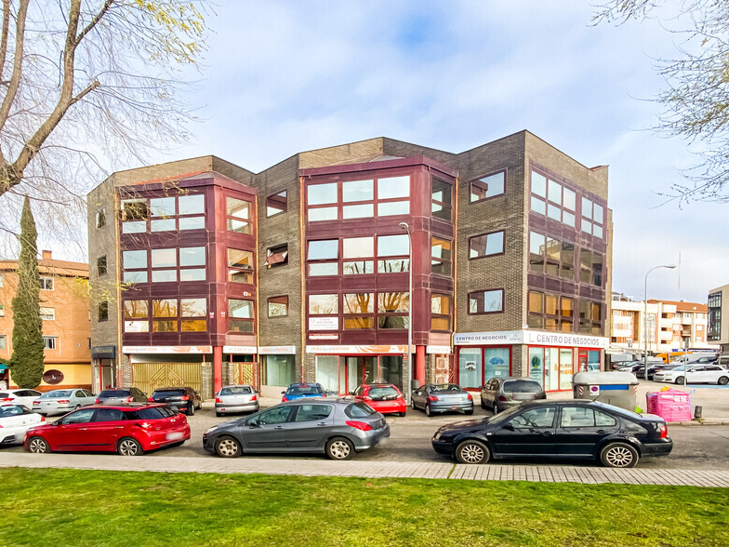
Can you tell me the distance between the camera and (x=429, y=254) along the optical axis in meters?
26.8

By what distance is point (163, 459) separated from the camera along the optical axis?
11468 millimetres

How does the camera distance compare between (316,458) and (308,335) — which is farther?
(308,335)

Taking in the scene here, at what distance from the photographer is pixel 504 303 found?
85.1 ft

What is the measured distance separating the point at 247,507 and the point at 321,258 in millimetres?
21553

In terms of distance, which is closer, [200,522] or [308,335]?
[200,522]

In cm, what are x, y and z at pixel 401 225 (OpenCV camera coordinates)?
(190, -248, 2459)

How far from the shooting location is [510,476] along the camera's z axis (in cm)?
870

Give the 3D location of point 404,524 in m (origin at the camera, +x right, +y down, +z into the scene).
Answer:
(0.51, 3.19, 6.07)

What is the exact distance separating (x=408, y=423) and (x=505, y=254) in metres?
12.5

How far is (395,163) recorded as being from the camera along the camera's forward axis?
27.0m

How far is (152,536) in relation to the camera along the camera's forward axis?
5.90m

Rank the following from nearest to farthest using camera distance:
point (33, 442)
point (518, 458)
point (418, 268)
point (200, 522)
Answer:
point (200, 522) → point (518, 458) → point (33, 442) → point (418, 268)

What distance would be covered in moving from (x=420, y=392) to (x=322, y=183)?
1367 cm

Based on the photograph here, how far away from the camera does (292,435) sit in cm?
1171

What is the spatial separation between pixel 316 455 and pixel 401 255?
16.1 m

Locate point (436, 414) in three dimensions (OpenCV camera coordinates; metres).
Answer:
(2.94, 5.73, 19.41)

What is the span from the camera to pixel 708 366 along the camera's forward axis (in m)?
32.5

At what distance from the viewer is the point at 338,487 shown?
7.95 metres

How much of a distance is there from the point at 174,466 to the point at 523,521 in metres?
7.61

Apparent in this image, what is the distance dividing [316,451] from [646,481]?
6964mm

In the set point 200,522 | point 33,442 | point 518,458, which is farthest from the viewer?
point 33,442

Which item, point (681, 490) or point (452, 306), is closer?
point (681, 490)
